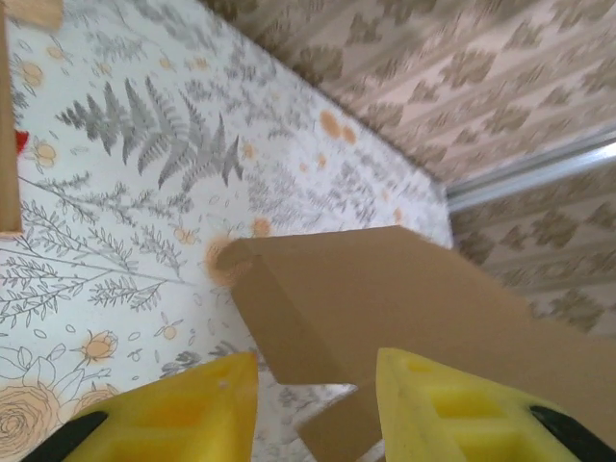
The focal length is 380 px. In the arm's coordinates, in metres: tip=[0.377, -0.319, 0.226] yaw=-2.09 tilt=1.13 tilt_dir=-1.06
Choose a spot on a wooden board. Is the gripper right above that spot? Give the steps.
Wooden board: at (10, 187)
Going straight down, the gripper lands at: (62, 392)
Error right in the picture ≈ -0.060 m
Error up in the picture ≈ 0.106 m
Picture right, in the arm's axes = (cos(yaw), sin(yaw)) = (cos(-2.09), sin(-2.09)) = (-0.496, -0.868)
Picture up, in the arm's axes = (-sin(yaw), cos(yaw)) = (0.868, -0.496)
Move = error right × picture right + error up × picture up = -0.060 × (-0.496, -0.868) + 0.106 × (0.868, -0.496) = (0.122, 0.000) m
Goal = tip + move = (0.377, -0.319) + (0.122, 0.000) = (0.499, -0.319) m
Distance to move = √(0.122² + 0.000²) = 0.122 m
Lined up (within 0.02 m)? 0.122 ≥ 0.02, so no
